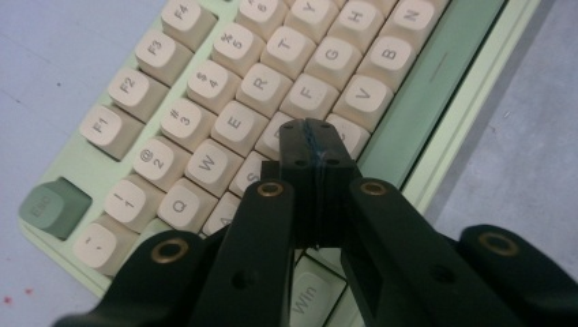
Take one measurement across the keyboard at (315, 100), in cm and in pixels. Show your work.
Physical size ≈ 19.6 cm
Edge pixels: (48, 170), (511, 50)
Size in pixels = √((511 - 48)² + (170 - 50)²) = 478 px
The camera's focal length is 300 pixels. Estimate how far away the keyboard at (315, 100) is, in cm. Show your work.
Distance = focal length × physical size / size in pixels = 300 × 19.6 / 478 = 12.3 cm
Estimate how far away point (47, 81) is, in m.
0.179
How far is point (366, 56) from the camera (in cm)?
11.5
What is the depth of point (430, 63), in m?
0.109
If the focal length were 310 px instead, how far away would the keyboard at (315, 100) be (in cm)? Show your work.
Distance = focal length × physical size / size in pixels = 310 × 19.6 / 478 = 12.7 cm
